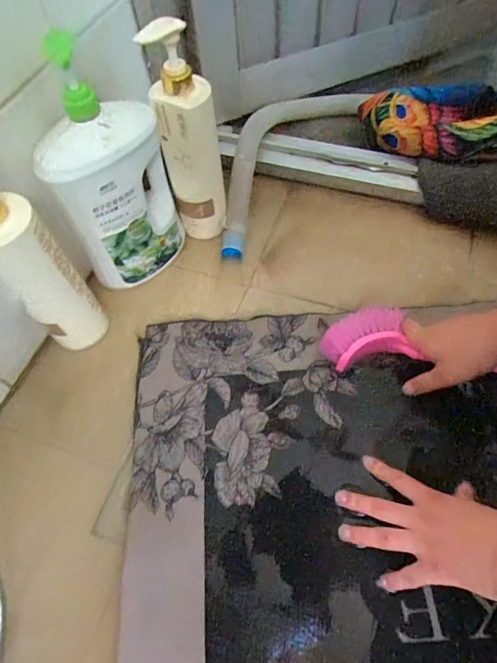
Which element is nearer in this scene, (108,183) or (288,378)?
(108,183)

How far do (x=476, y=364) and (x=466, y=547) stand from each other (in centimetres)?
17.2

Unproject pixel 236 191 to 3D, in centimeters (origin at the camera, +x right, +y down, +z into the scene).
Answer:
(-1.9, -22.0, 61.8)

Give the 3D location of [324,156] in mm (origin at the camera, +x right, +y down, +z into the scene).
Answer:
(127, -294, 659)

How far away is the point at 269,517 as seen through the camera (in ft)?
1.390

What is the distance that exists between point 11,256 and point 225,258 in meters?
0.292

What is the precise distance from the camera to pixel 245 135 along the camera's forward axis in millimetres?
695

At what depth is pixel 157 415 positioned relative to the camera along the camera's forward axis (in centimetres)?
48.3

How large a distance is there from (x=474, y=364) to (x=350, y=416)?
0.146 meters

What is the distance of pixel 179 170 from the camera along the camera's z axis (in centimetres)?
53.6

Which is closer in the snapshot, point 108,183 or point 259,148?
point 108,183

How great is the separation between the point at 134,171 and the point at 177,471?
35.2 centimetres

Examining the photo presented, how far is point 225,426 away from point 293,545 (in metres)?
0.145

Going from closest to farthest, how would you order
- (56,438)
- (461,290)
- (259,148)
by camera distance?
(56,438)
(461,290)
(259,148)

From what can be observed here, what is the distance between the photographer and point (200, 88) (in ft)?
1.491

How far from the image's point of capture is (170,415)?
0.482m

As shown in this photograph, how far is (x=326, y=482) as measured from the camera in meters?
0.437

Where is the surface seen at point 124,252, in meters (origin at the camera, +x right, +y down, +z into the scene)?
(-0.169, -0.107, 0.534)

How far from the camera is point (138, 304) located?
1.859 ft

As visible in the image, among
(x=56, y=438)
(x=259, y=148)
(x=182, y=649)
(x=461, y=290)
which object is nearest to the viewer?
(x=182, y=649)

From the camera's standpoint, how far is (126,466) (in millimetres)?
462

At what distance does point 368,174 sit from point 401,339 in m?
0.313

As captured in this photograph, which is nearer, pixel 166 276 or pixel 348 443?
pixel 348 443
